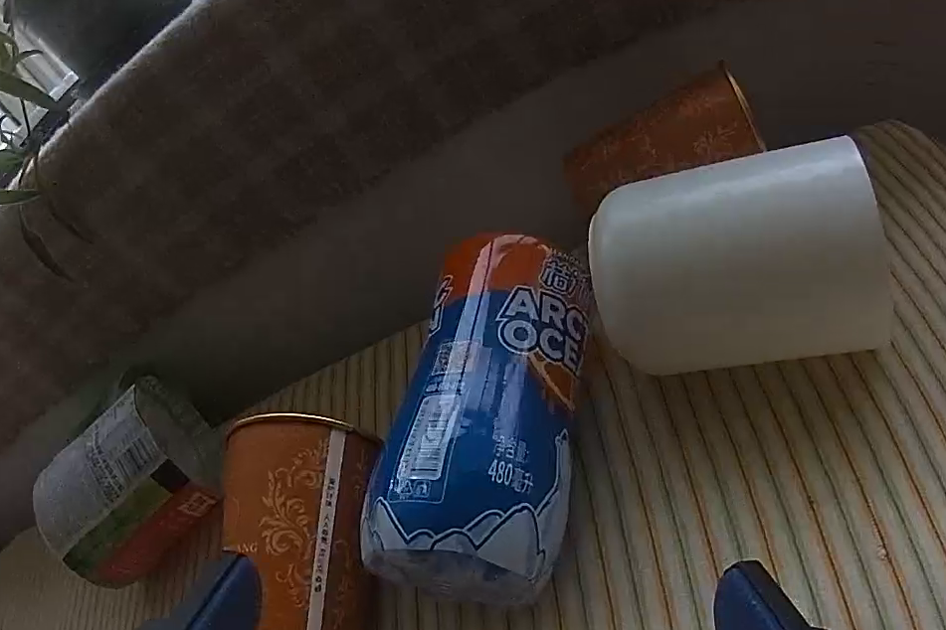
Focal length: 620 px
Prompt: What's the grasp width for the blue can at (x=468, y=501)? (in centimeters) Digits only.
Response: 5.5

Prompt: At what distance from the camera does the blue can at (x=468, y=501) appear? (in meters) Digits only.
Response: 0.172

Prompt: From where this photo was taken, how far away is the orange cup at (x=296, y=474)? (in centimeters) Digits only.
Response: 21.2

